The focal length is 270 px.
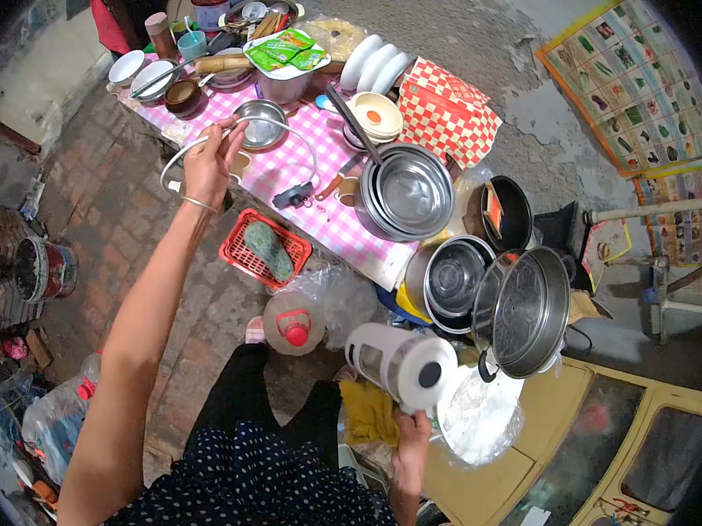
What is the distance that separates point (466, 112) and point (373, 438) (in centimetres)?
70.5

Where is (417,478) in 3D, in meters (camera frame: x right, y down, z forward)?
(0.104, 0.319, 0.298)

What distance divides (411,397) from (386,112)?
624mm

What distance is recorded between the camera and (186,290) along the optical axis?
109.3cm

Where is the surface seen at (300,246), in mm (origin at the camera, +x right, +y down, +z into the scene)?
(-212, -71, 1112)

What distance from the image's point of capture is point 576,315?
692 mm

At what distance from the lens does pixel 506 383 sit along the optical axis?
2.461ft

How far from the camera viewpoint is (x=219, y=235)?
3.691 feet

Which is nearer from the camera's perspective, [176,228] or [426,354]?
[176,228]

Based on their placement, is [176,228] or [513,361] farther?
[513,361]

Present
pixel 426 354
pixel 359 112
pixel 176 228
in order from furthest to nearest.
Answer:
pixel 359 112
pixel 426 354
pixel 176 228

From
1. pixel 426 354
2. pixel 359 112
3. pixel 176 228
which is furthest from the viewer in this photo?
pixel 359 112

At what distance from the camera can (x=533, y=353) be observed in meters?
0.659

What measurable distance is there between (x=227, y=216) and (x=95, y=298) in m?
0.852

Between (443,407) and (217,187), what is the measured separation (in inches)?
28.32

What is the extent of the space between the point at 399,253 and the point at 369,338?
0.362 m

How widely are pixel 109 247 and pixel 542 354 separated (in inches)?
72.96

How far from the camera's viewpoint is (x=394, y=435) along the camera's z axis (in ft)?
1.087

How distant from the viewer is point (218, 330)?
3.645 feet

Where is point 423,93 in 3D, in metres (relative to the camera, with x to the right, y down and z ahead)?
(0.179, -0.411, 0.543)

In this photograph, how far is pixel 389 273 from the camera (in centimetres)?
71.7

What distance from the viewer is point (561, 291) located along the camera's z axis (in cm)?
62.5
